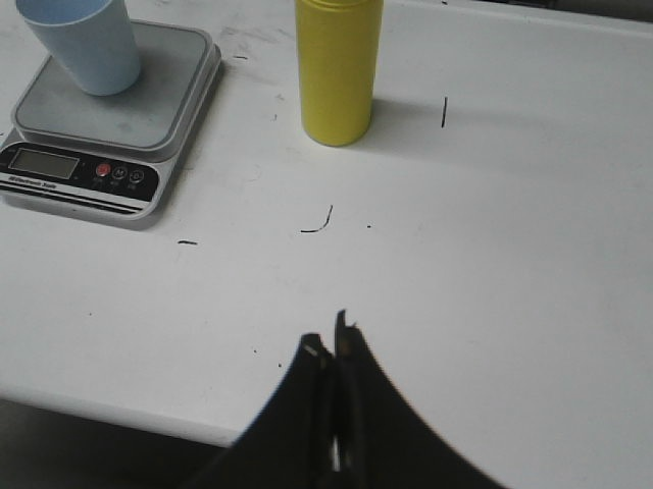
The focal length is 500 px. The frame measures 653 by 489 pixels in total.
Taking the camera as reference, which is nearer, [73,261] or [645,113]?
[73,261]

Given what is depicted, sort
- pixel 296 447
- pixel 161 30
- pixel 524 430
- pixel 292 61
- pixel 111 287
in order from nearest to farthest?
pixel 296 447
pixel 524 430
pixel 111 287
pixel 161 30
pixel 292 61

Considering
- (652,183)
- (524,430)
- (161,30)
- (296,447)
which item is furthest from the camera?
(161,30)

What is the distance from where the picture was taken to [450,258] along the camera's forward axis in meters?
0.398

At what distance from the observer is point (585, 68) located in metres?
0.499

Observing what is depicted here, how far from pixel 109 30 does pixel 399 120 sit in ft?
0.825

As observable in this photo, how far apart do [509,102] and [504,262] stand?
0.564ft

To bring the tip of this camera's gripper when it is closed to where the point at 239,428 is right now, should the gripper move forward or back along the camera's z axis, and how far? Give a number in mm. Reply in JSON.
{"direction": "forward", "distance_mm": 220}

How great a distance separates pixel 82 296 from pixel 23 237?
3.04 inches

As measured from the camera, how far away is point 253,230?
1.348ft

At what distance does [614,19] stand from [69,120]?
544 mm

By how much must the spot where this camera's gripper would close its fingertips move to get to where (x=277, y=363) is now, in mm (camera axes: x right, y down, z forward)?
(-36, 61, 242)

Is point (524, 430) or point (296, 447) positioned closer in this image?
point (296, 447)

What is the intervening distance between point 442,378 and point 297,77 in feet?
1.019

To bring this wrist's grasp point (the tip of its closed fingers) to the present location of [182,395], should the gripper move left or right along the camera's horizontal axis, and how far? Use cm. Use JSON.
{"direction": "left", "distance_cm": 10.0}

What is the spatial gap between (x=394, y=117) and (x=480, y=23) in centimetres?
16.0

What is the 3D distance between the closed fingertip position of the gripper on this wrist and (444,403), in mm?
255

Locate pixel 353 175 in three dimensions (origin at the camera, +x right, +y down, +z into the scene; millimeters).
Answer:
(26, -50, 439)

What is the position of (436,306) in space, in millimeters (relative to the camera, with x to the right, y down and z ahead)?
(85, 55, 378)

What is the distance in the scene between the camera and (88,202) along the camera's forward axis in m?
0.402

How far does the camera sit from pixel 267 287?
0.386 metres

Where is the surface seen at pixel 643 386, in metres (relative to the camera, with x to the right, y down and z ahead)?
(0.220, 0.106, 0.348)

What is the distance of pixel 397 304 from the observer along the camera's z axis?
379 millimetres

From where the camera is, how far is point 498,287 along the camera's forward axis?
0.385m

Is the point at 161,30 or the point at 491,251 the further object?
the point at 161,30

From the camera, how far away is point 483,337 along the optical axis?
366 millimetres

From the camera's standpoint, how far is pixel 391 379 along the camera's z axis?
35.2 centimetres
